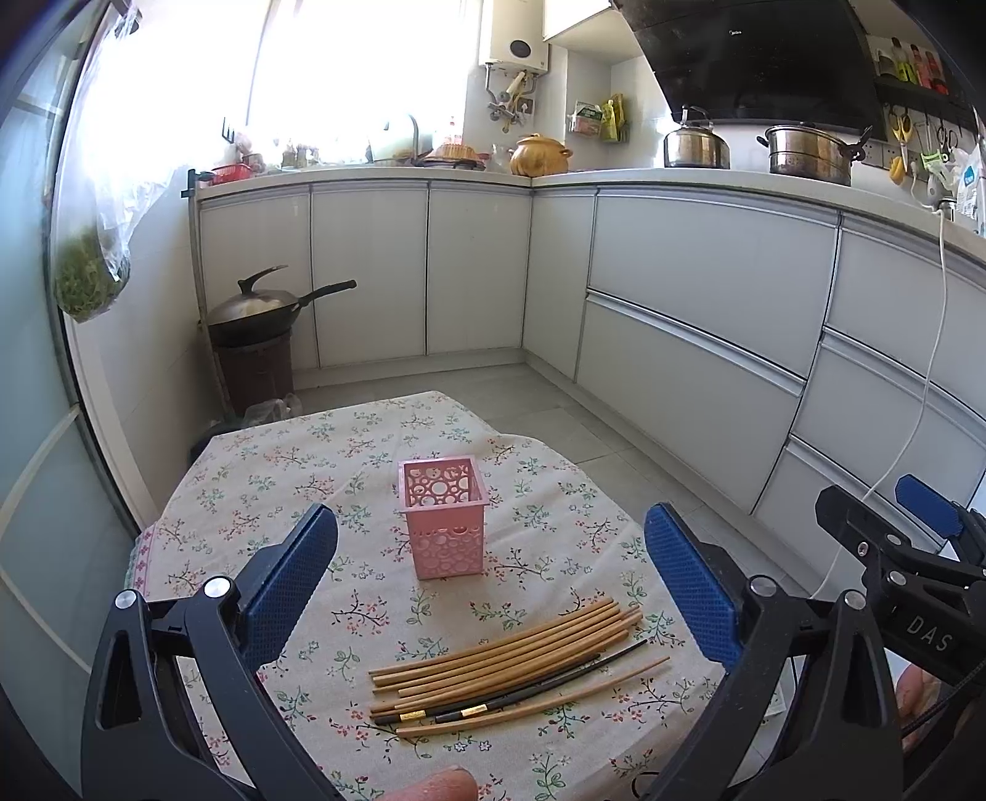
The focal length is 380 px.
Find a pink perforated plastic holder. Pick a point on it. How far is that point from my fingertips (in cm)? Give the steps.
Where the fingertips would meet: pixel (491, 501), depth ≈ 13.1 cm
Pink perforated plastic holder: pixel (443, 493), depth ≈ 38.6 cm
Forward = object depth − fingertip depth = 38.6 − 13.1 = 25.5 cm
Right of the fingertips ≈ -5.1 cm
Down from the fingertips ≈ 6.0 cm
Straight-line distance = √(forward² + right² + down²) = √(25.5² + (-5.1)² + 6.0²) = 26.7 cm
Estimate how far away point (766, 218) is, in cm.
53.1
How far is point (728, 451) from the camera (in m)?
0.729
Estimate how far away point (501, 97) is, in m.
1.455
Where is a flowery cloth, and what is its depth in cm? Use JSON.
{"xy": [562, 546], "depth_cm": 40.2}
